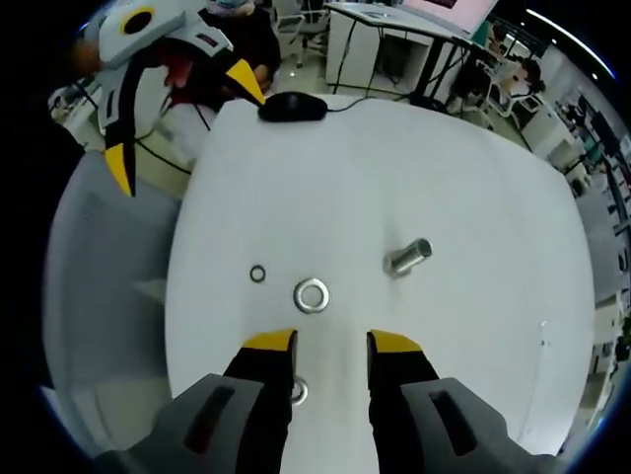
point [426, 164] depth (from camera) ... 27.0 centimeters.
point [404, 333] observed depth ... 19.3 centimeters.
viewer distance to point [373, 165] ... 26.2 centimeters.
